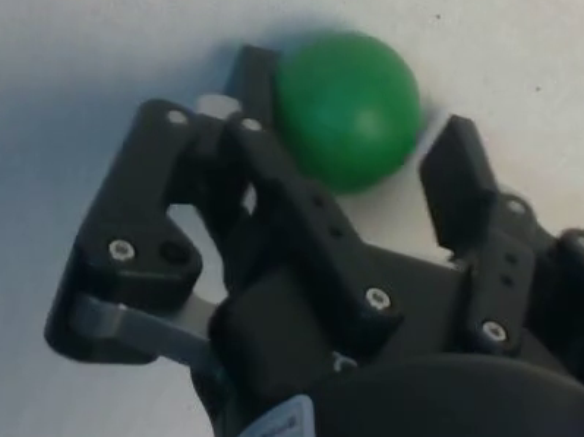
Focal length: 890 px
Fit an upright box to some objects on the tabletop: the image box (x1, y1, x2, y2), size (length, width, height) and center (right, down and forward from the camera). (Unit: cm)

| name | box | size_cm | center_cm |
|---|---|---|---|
| green ball | [277, 32, 423, 193] | [3.4, 3.2, 4.4] | [1.4, -3.4, 23.7] |

